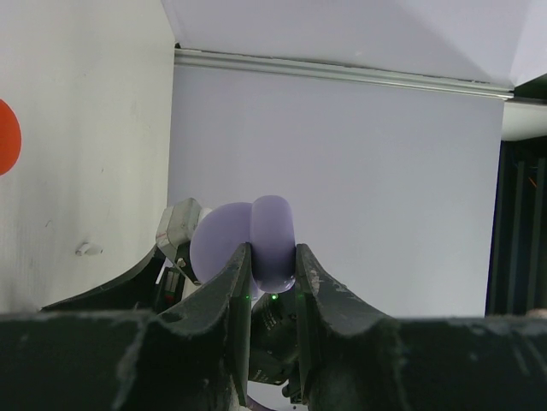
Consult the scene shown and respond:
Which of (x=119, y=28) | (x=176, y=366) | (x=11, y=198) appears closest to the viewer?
(x=176, y=366)

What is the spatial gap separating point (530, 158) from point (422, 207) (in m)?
1.69

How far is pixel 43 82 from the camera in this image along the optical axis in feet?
0.86

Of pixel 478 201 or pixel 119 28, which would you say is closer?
pixel 119 28

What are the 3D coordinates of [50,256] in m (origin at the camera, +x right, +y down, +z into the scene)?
(-0.199, 0.045, 0.288)

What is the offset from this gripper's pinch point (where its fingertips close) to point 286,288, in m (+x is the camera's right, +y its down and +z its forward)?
(0.006, 0.017, -0.005)

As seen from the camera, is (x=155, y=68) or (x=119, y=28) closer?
(x=119, y=28)

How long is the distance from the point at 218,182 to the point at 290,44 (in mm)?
376

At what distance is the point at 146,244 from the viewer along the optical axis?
0.62m

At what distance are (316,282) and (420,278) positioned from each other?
94.0 centimetres

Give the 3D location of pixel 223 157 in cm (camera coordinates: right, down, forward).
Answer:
(-14.2, -12.0, 85.7)

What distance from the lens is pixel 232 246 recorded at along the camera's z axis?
6.09 inches

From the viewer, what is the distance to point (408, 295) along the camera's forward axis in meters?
0.93

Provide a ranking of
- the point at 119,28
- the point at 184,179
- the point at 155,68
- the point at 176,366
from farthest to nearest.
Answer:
the point at 184,179
the point at 155,68
the point at 119,28
the point at 176,366

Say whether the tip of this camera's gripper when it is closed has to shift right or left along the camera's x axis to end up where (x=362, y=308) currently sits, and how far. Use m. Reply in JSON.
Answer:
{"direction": "right", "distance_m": 0.022}

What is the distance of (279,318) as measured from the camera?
0.23 meters

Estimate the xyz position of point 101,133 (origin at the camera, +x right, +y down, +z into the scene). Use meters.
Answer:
(-0.205, -0.083, 0.382)

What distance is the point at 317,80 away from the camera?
2.883 feet

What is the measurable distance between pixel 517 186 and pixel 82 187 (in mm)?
2421

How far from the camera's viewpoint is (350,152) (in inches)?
35.29

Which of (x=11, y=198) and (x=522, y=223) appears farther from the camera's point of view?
(x=522, y=223)

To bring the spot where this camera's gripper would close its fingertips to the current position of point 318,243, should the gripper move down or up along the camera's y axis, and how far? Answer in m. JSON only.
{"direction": "down", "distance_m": 0.085}

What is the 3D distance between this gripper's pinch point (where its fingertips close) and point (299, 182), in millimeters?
740

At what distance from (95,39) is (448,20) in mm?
630

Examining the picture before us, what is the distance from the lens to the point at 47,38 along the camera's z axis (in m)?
0.27

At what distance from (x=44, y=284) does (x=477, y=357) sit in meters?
0.34

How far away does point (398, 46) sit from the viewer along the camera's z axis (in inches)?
29.83
